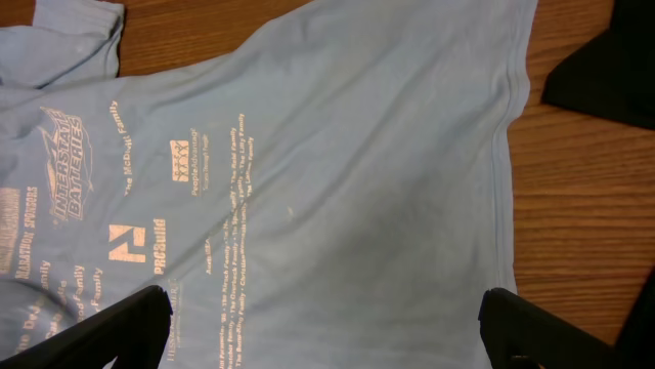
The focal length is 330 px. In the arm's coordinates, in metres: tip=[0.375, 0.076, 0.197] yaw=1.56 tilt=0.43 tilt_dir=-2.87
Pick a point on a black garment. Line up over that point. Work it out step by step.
Black garment: pixel (601, 82)
Spot straight below the gripper: (355, 220)
Offset right in the image ≈ 0.194 m
Offset up in the image ≈ 0.115 m
Image right, in the arm's axes = (cos(yaw), sin(yaw)) = (cos(1.56), sin(1.56)) = (0.011, 1.000)
Image up, in the arm's axes = (-sin(yaw), cos(yaw)) = (-1.000, 0.011)
Move = offset right × image right + offset up × image up = 0.194 × (0.011, 1.000) + 0.115 × (-1.000, 0.011) = (-0.113, 0.195) m
New position = tip + move = (0.375, 0.076) + (-0.113, 0.195) = (0.262, 0.271) m
Length of the move = √((-0.113)² + 0.195²) = 0.225 m
Already lined up (within 0.02 m)? 0.225 ≥ 0.02, so no
